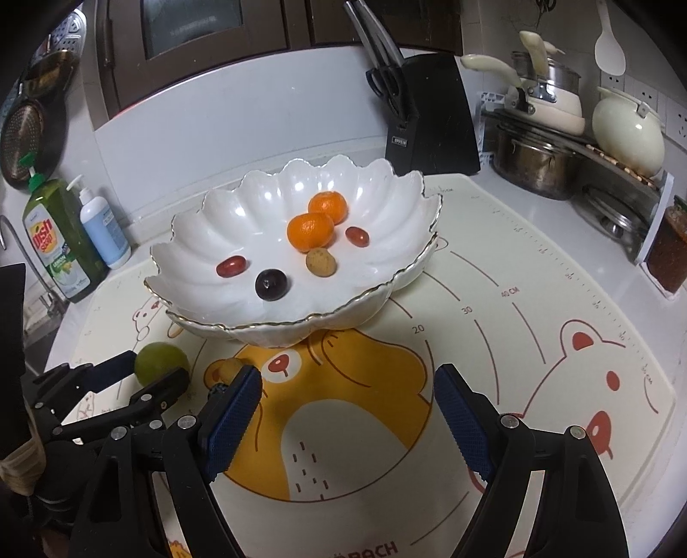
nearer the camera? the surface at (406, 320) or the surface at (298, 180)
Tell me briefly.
The surface at (406, 320) is nearer the lens.
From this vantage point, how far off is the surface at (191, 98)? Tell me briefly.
The surface at (191, 98) sits about 27.8 cm away.
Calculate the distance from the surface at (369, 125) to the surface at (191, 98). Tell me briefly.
I get 32.0 cm.
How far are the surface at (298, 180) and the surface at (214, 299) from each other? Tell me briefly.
19.5 cm
